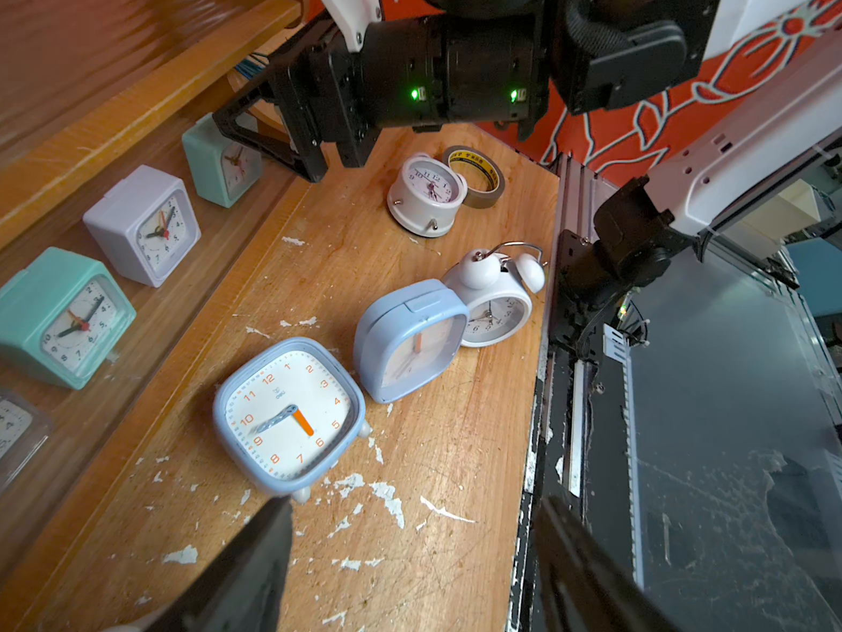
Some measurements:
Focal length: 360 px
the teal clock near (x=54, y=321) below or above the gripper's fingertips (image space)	above
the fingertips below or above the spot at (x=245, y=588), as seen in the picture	above
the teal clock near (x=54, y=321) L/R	left
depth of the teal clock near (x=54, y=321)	19.9 centimetres
